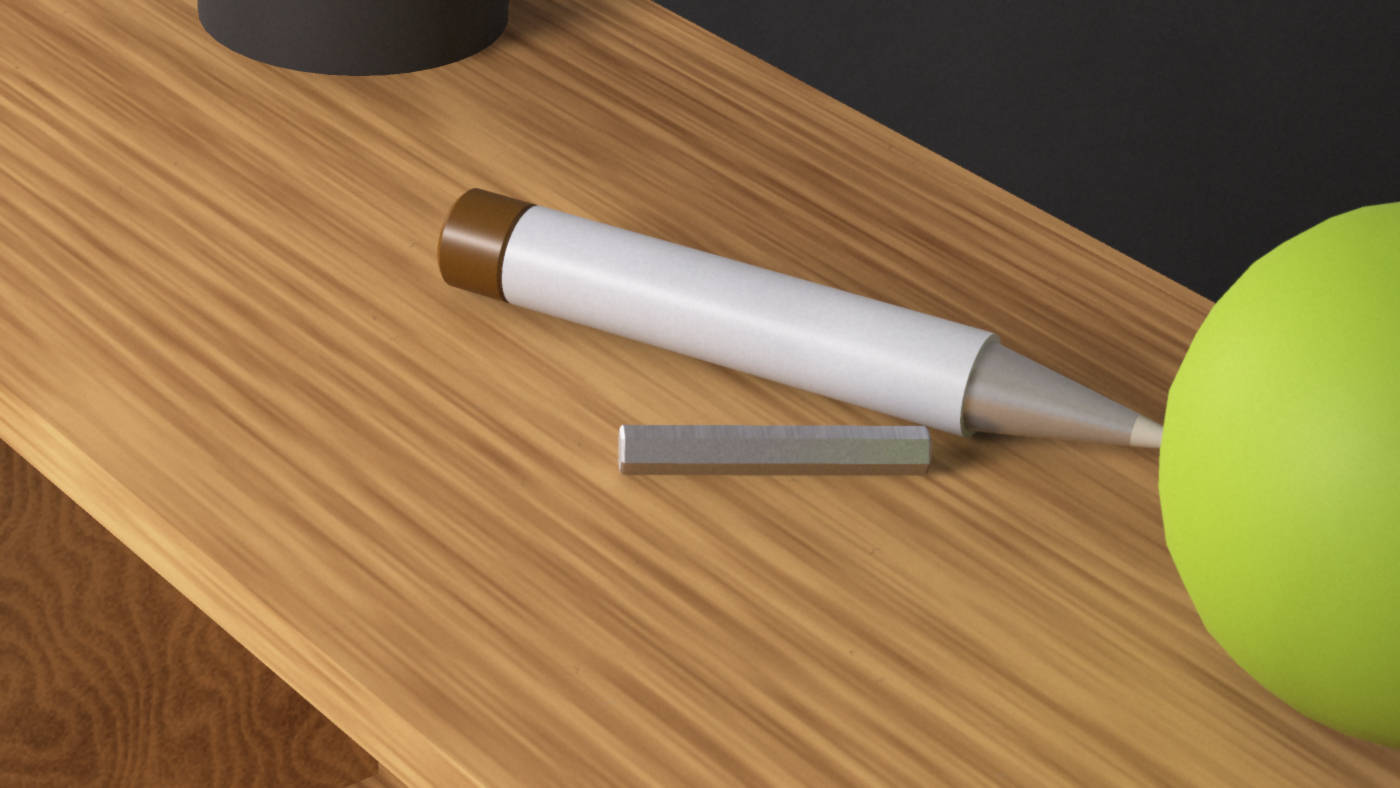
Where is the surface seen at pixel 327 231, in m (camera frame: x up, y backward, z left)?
(0.027, -0.532, 0.063)

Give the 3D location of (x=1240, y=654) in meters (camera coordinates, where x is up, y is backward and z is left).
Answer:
(-0.034, -0.411, -0.071)

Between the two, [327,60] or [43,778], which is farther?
[43,778]

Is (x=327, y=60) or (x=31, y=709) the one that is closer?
(x=327, y=60)

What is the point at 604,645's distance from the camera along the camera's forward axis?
0.432m

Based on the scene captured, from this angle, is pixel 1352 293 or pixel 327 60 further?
pixel 327 60

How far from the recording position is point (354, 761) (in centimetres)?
79.0

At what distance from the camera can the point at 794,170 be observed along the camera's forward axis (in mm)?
563

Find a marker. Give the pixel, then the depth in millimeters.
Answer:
(770, 325), 487 millimeters

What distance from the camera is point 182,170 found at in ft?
1.798

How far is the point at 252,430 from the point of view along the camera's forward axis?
475 millimetres

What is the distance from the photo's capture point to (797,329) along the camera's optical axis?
485mm

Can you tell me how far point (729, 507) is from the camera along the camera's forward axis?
18.29 inches

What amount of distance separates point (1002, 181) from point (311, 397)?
2.153ft

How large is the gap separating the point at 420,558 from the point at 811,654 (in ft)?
0.192

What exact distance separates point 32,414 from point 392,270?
0.233ft

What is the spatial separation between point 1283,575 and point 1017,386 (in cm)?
8.9

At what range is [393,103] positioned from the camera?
0.577 metres
